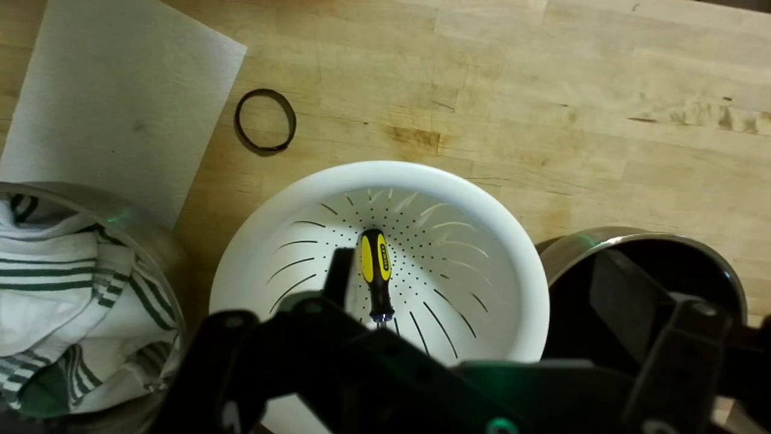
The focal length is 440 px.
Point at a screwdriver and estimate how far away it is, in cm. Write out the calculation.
Pixel: (374, 260)
Edges: (367, 230), (387, 321)
Span in pixels = sqrt((387 - 367)^2 + (321 - 230)^2) = 93 px
True span ≈ 9.5 cm
Depth = focal length * true span / span in pixels = 440 * 9.5 / 93 = 44.9 cm
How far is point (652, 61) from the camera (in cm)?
44.0
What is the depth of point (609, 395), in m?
0.087
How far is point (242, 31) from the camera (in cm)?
41.5
